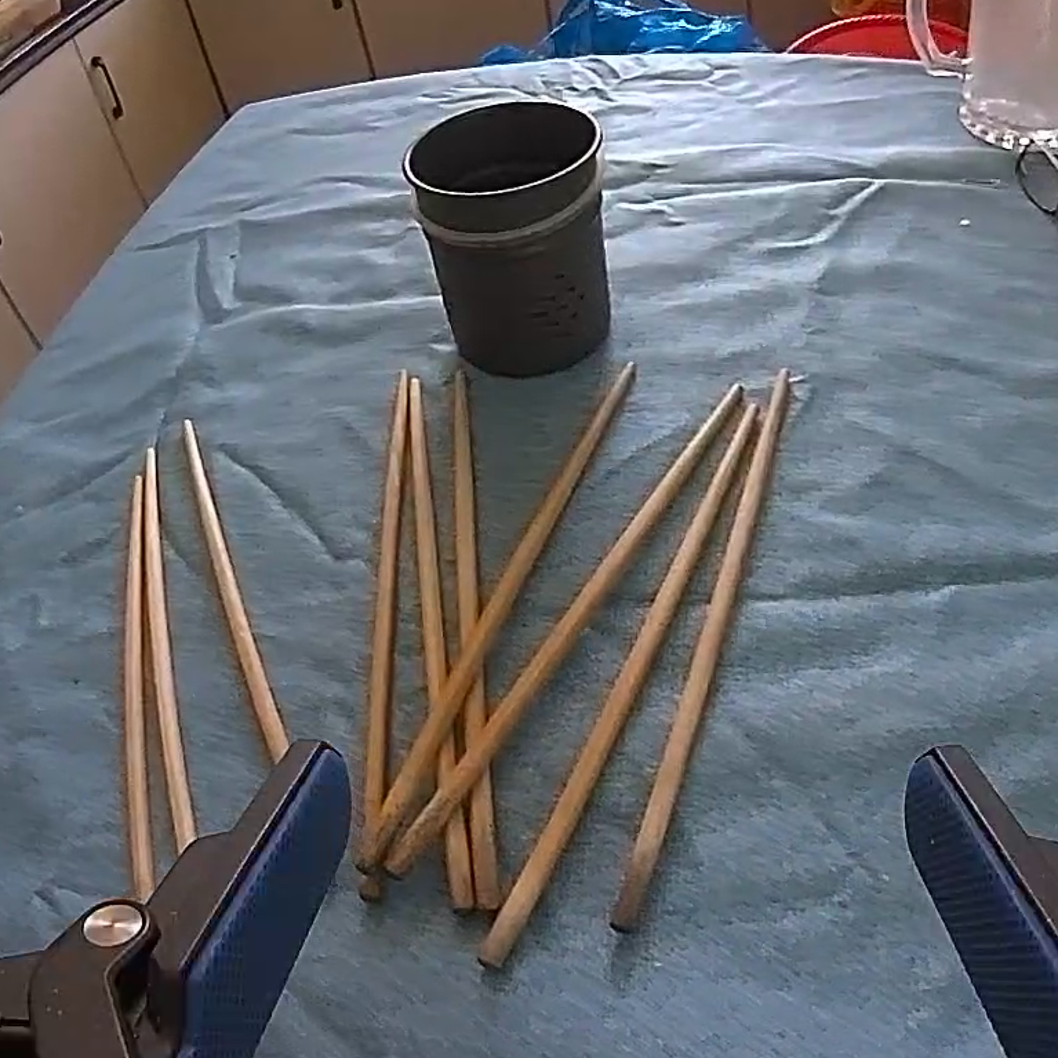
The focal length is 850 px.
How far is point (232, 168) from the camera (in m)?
0.551
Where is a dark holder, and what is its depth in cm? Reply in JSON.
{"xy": [476, 166], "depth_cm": 34.7}
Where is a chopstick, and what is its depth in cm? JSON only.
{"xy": [653, 632], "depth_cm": 28.2}
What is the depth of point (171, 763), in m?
0.260
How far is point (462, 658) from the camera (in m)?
0.274
